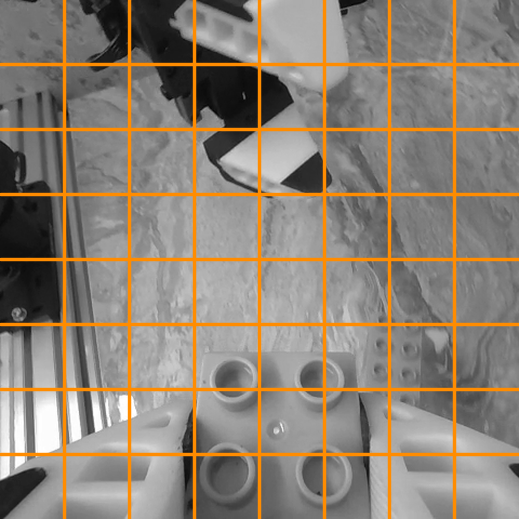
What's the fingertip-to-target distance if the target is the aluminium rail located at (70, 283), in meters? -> 0.411
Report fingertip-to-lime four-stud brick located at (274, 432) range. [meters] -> 0.013
